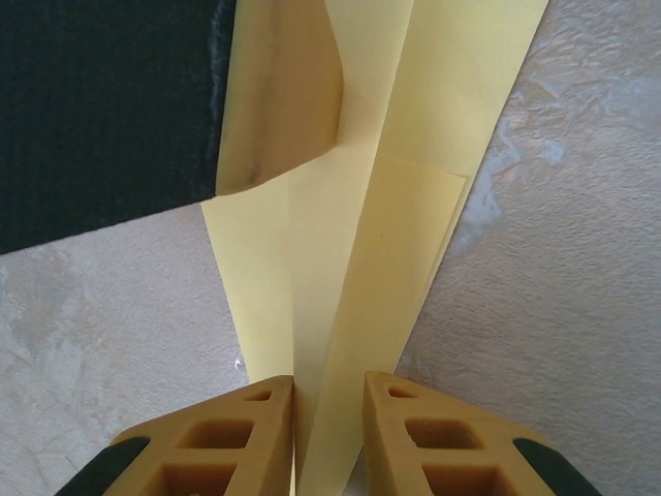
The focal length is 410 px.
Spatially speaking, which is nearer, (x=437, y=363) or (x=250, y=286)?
(x=437, y=363)

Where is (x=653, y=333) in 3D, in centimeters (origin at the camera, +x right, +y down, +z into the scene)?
(5.9, 1.6, 7.4)

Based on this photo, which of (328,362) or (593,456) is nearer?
(593,456)

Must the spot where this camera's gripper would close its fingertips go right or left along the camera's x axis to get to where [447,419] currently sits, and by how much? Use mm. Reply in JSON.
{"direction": "right", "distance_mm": 20}

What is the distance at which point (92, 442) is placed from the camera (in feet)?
0.450

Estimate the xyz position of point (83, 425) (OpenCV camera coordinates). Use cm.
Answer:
(-8.5, 6.2, 14.0)

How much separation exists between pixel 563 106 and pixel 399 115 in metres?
0.033

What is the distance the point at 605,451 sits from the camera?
7.6cm

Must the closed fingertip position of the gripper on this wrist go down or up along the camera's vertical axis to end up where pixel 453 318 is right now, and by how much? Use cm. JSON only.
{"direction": "up", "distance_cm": 1.8}

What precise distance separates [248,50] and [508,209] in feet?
0.211

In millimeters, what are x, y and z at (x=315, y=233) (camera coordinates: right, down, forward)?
(-3, -3, 104)

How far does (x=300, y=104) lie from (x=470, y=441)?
0.060 meters

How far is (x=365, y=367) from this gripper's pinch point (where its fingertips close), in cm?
1.0

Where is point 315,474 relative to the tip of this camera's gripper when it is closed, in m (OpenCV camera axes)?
(-0.004, 0.021, 0.003)

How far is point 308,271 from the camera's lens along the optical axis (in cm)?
10.5

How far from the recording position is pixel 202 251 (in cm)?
12.0

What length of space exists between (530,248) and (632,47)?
0.042m

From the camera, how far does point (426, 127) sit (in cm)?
9.1

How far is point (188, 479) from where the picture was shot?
0.060 m

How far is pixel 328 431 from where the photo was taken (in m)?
0.097

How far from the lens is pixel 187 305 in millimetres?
121

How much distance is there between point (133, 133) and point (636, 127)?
0.086m

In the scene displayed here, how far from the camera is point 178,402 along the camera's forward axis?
121 millimetres

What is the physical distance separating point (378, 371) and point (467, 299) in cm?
2.5
